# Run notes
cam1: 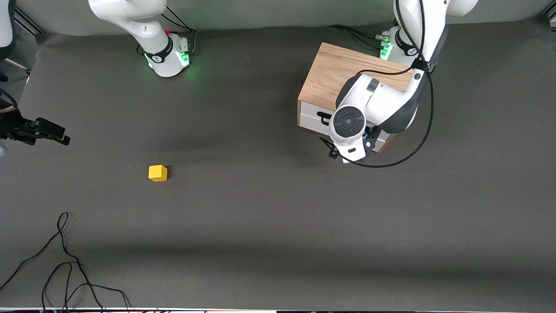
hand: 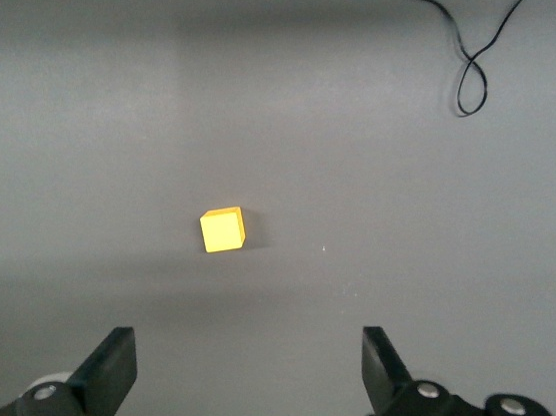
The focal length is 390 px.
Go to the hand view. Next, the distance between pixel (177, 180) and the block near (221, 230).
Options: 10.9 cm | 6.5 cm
10.9 cm
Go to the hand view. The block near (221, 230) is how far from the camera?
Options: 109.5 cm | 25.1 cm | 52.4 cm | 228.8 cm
52.4 cm
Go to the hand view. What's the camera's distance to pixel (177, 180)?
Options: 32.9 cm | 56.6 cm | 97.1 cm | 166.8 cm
56.6 cm
